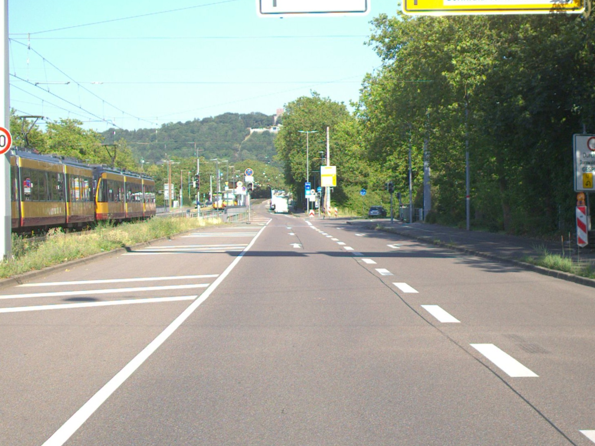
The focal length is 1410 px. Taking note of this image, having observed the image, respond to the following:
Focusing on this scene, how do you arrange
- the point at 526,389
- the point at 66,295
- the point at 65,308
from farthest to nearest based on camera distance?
the point at 66,295 → the point at 65,308 → the point at 526,389

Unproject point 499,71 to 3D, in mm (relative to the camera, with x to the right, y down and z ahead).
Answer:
(6384, -4756, 44630)

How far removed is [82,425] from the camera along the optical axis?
951 centimetres

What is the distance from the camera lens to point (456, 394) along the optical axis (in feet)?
36.9

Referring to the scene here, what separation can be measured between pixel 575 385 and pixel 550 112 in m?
31.4

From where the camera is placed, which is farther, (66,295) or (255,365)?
(66,295)

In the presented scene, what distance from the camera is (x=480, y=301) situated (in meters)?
21.7

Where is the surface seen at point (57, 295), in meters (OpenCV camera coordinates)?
(-3.79, 1.13, 22.29)

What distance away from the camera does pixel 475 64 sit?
4635cm

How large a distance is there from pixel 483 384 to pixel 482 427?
242 cm

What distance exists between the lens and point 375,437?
9088 millimetres

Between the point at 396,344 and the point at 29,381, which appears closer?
the point at 29,381

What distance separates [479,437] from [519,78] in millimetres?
45348

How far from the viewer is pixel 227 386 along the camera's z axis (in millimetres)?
11603

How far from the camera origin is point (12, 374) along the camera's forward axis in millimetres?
12275

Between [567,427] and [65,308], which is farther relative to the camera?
[65,308]

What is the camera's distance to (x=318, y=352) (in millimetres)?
14363

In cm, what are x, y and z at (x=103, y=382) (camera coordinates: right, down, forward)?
(-162, 132, 1181)

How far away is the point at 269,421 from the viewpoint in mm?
9813

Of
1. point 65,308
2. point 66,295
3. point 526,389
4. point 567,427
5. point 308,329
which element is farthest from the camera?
point 66,295

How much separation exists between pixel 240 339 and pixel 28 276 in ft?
34.1

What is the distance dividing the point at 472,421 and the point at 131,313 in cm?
980

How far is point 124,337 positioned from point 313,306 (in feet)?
17.1
